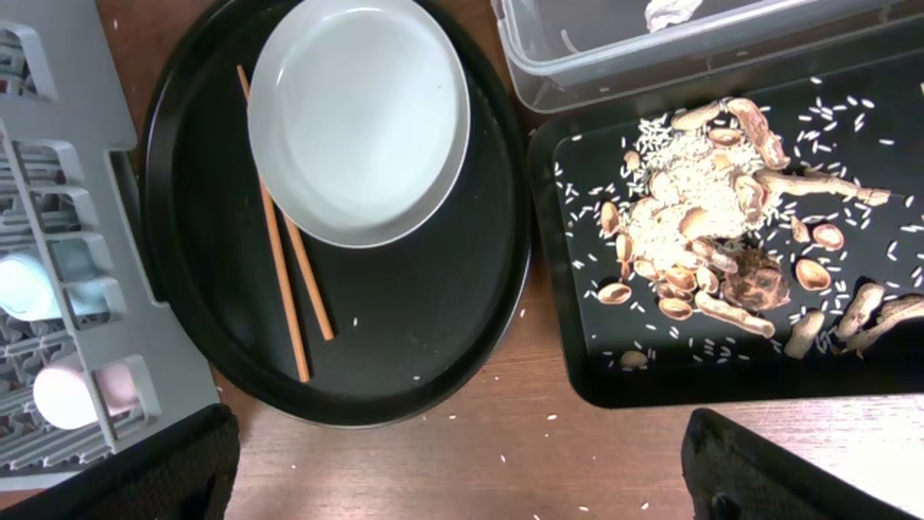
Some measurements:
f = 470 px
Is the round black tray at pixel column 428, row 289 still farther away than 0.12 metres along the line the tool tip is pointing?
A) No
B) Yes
B
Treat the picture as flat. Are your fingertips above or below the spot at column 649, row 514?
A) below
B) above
B
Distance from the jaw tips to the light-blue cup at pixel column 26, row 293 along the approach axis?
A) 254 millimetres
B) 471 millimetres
A
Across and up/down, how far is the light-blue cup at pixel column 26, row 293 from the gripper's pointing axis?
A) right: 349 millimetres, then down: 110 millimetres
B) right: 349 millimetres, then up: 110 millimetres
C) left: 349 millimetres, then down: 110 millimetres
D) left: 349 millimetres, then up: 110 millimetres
C
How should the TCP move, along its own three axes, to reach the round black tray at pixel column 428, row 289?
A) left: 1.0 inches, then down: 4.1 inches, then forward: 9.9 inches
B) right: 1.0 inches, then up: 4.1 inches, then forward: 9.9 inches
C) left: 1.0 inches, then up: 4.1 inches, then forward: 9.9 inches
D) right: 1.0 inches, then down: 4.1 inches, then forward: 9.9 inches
A
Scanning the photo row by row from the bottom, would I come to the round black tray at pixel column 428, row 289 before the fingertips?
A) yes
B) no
B
